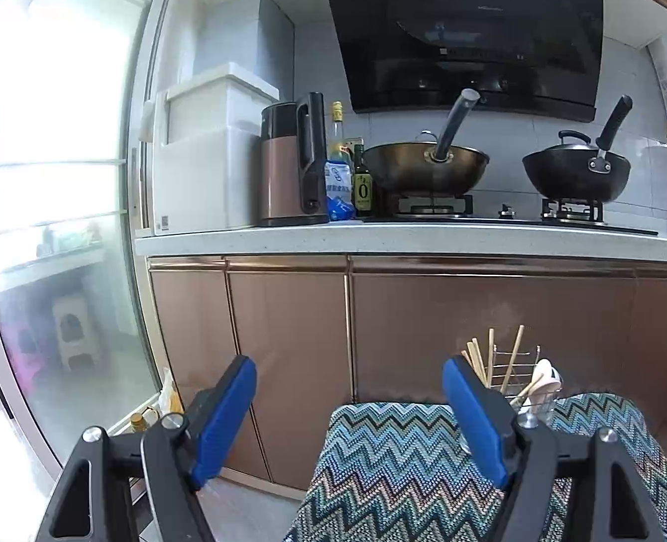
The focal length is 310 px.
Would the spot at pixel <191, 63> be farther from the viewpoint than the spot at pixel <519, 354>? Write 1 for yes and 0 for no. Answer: 1
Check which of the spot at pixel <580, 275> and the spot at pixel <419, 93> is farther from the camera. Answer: the spot at pixel <419, 93>
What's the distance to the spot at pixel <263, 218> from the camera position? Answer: about 61.9 cm
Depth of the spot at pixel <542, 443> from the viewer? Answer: about 5.8 cm
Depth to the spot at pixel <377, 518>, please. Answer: about 29.6 cm
